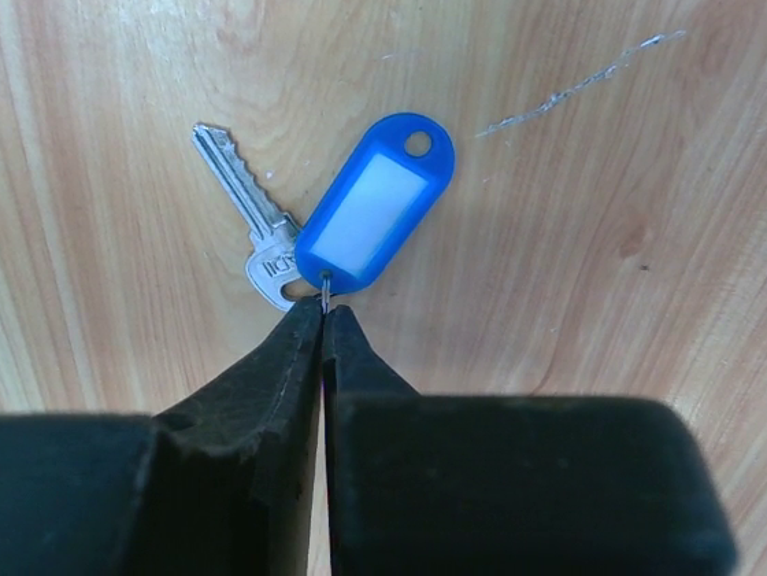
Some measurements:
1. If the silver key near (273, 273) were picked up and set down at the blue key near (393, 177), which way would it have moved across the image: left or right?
Right
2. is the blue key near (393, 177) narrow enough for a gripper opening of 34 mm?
Yes
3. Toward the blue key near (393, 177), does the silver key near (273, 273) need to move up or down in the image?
Up
